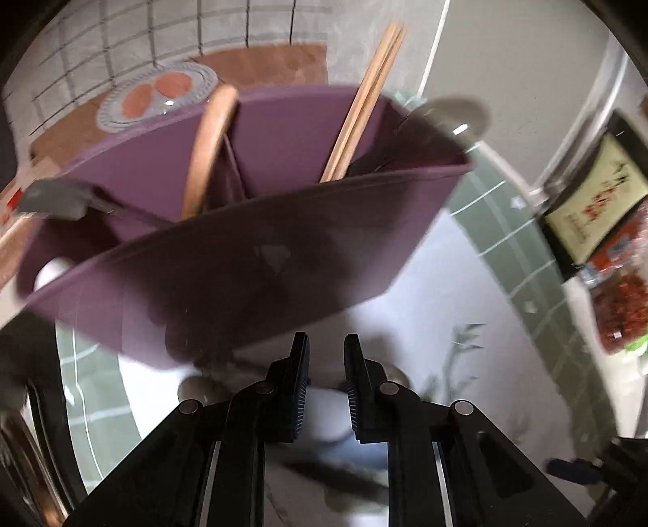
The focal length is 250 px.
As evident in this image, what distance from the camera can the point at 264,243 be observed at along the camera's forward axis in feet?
0.227

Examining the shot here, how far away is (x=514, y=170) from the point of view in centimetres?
19.4

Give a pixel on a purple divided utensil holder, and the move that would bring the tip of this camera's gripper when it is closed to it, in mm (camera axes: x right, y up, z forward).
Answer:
(259, 260), offset (-20, 39, -55)

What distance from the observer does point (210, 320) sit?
94mm

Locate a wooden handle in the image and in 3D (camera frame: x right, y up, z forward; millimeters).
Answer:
(207, 150), at (-50, 53, 88)

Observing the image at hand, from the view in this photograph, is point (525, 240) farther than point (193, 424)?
Yes

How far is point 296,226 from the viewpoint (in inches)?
2.72

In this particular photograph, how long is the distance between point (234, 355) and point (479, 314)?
0.179 meters

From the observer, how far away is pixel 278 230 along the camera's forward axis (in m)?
0.067

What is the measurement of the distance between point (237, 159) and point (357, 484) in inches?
7.42

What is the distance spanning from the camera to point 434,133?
3.70 inches

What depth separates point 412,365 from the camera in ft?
0.475

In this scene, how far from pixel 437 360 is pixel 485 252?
120 millimetres

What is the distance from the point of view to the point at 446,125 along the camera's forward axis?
0.090m

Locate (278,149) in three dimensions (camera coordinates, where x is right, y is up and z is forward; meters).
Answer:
(-0.025, 0.066, 0.119)

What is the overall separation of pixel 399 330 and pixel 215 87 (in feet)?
0.828

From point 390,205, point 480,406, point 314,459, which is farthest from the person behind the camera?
point 480,406

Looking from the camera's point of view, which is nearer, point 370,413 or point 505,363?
point 370,413

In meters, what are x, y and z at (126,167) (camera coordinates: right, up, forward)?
(-0.098, 0.052, 0.085)
